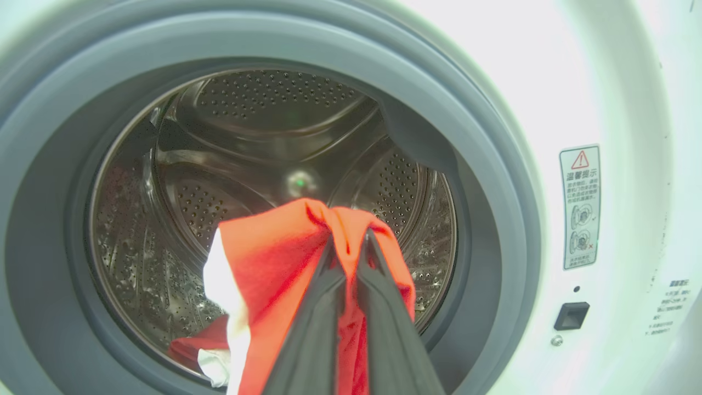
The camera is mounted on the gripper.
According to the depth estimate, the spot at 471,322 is 18.5 centimetres from the camera.
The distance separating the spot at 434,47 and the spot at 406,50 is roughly 1.4 centimetres.
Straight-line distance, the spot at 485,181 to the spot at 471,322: 11.5 centimetres.
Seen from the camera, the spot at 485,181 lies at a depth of 12.6 centimetres.
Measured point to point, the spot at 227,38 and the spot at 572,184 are 17.0 centimetres apart.
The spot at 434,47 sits 10.7 centimetres from the camera.
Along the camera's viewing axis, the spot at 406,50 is 10.3 centimetres out.
